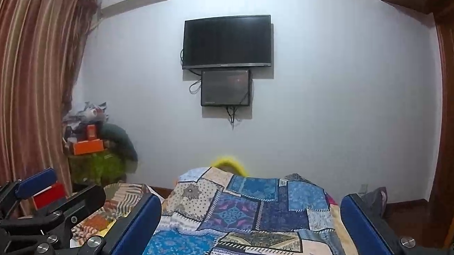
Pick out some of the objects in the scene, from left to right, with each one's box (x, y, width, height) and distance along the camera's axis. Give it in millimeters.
- orange box: [73, 139, 31, 16], 1361 mm
- black flat-screen television: [182, 15, 90, 54], 1574 mm
- black flat-screen television: [201, 69, 50, 38], 1638 mm
- yellow round object: [211, 157, 37, 20], 1796 mm
- gray bag: [361, 187, 27, 31], 1456 mm

